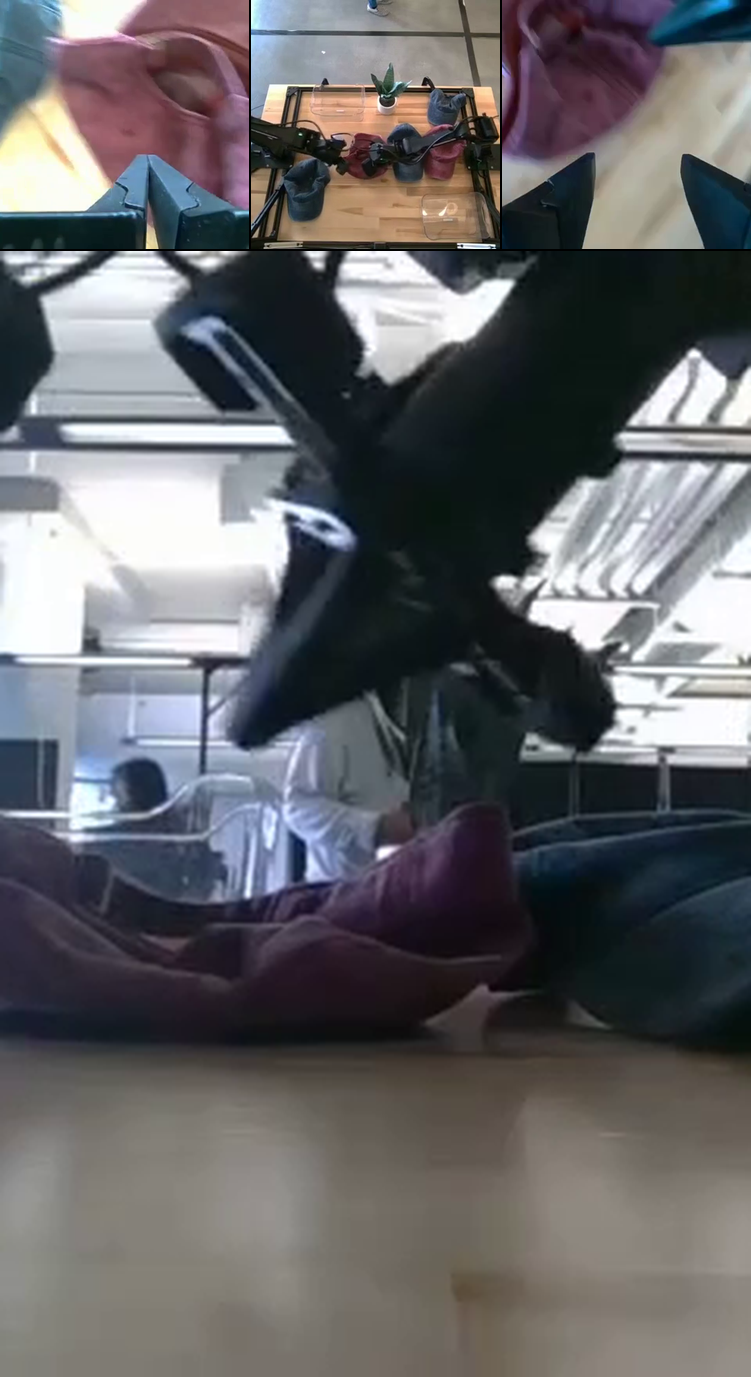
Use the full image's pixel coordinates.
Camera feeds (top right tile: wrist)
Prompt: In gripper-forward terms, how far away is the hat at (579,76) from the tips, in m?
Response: 0.126 meters.

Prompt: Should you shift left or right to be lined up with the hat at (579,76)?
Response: Left.

